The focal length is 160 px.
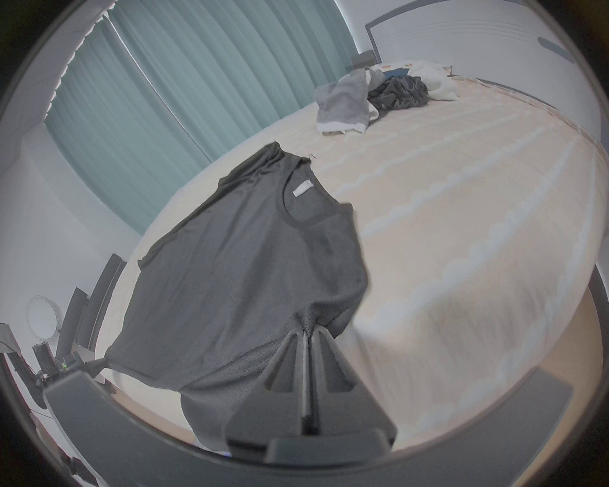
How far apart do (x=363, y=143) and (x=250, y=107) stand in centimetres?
141.7

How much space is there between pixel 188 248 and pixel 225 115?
1.45 metres

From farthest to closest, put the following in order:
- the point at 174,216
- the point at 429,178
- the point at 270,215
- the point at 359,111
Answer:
1. the point at 174,216
2. the point at 359,111
3. the point at 270,215
4. the point at 429,178

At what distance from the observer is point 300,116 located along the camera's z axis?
0.70m

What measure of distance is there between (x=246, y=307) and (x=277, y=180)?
0.23 metres

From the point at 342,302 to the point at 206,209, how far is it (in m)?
0.42

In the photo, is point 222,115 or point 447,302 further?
point 222,115

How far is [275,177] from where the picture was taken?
11.99 inches

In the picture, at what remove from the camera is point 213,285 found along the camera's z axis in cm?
19.2

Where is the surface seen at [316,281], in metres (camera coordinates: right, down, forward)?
(0.010, 0.031, 0.130)

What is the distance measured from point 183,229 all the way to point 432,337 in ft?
1.73

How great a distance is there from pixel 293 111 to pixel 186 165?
1151 mm

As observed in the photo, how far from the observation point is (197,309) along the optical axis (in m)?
0.18

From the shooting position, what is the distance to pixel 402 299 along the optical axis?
10.0 cm

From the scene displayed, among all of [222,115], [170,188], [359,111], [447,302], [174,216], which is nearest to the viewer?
[447,302]

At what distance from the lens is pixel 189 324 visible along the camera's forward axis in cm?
17.2

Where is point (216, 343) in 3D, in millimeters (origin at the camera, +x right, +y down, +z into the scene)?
(-90, 103, 140)

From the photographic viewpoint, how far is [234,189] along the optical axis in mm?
373

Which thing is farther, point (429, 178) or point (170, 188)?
point (170, 188)

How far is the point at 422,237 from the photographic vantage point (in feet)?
0.39

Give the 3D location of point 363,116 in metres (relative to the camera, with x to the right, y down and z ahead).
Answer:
(0.127, -0.274, 0.292)

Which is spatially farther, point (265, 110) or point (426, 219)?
point (265, 110)

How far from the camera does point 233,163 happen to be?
615 millimetres
